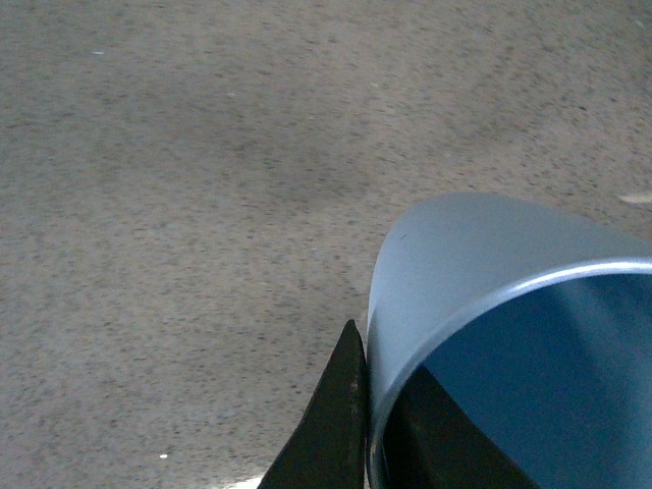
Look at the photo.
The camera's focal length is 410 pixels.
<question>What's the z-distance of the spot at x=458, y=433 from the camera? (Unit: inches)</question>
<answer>2.5 inches.</answer>
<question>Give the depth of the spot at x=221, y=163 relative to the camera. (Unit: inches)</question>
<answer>11.2 inches.</answer>
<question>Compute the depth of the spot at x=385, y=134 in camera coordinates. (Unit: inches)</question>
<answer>11.0 inches.</answer>
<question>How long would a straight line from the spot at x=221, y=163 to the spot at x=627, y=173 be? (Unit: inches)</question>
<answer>10.8 inches.</answer>
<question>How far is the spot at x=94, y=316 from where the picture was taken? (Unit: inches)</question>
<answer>11.3 inches.</answer>
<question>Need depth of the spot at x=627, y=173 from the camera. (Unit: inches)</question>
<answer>10.5 inches.</answer>
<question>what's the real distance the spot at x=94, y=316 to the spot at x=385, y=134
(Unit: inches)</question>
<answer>9.5 inches.</answer>
